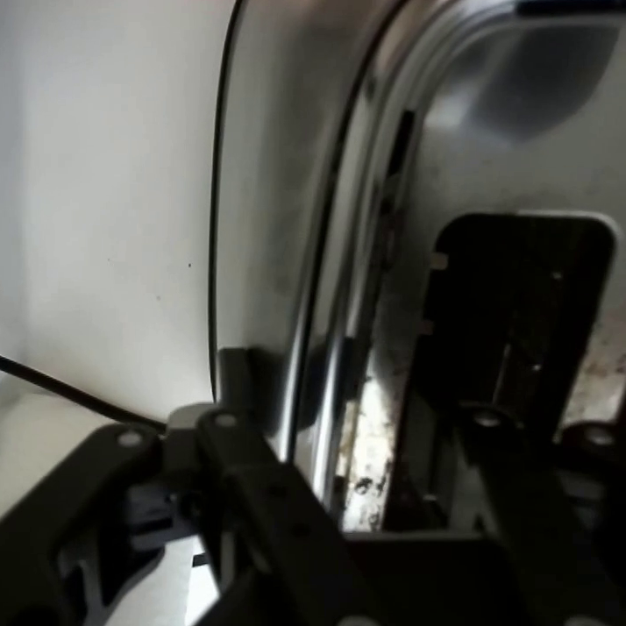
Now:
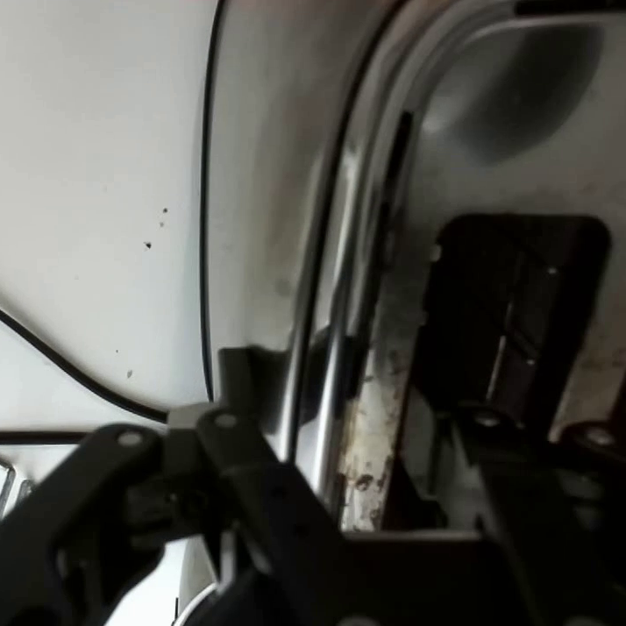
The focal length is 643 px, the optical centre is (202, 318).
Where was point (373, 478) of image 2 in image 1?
moved
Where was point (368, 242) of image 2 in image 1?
moved
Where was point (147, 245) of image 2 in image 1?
hidden
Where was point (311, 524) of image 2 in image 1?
on the gripper
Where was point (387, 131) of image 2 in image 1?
moved
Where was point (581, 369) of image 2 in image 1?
moved
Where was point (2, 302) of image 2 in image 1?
hidden
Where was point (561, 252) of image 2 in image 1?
moved
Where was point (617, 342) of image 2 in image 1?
moved
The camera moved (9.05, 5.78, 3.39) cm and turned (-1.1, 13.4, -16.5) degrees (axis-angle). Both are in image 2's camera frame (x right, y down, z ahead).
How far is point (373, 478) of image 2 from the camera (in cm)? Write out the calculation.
Same point in image 1: it moved, so can't triangulate
Depth by eye: about 16.0 cm
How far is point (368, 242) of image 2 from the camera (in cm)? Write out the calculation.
Same point in image 1: it moved, so can't triangulate
Depth by eye: about 13.0 cm
